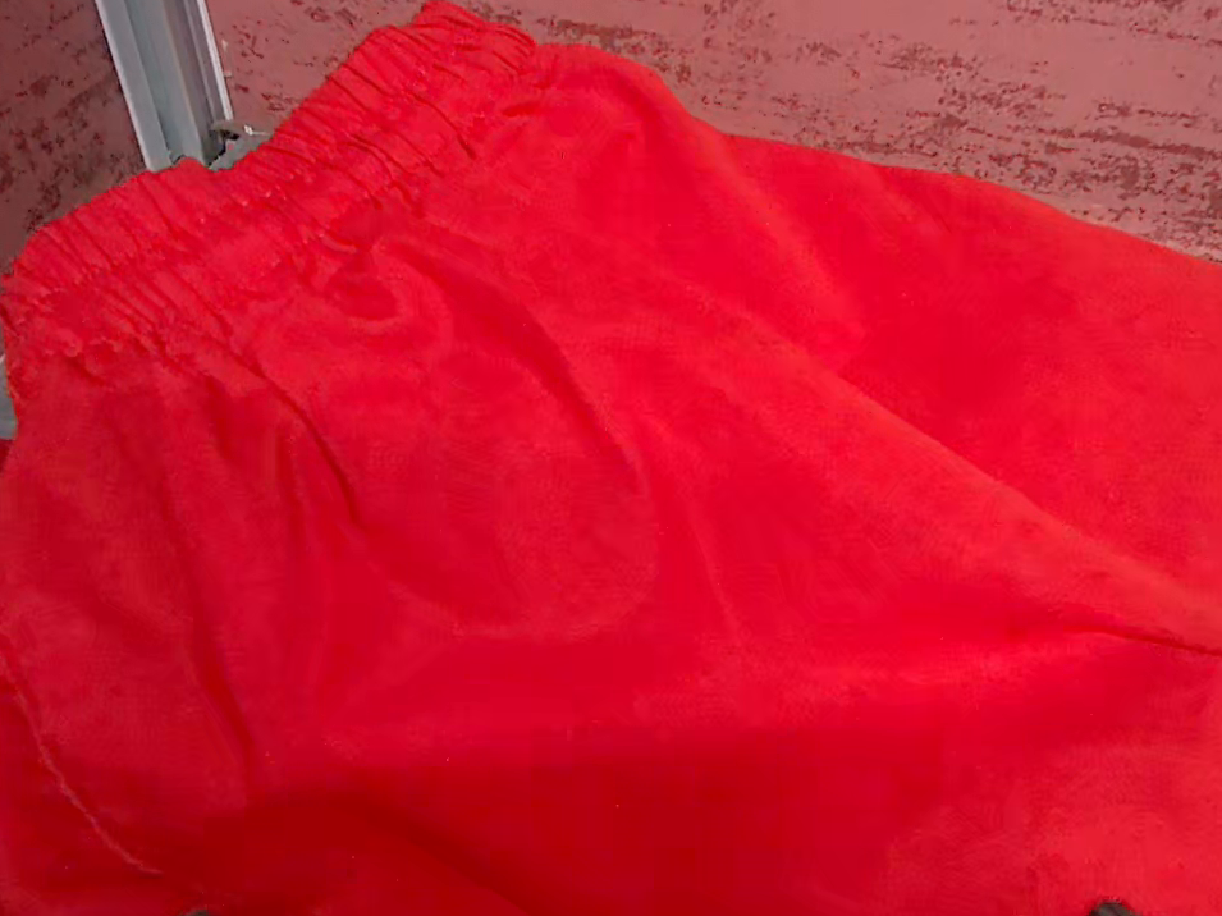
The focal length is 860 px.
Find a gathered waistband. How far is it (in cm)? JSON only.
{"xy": [181, 242], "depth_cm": 19.8}
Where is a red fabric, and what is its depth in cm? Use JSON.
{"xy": [616, 584], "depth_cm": 18.5}
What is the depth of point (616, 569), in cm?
18.6
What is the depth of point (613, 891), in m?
0.151
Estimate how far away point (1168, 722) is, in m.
0.179
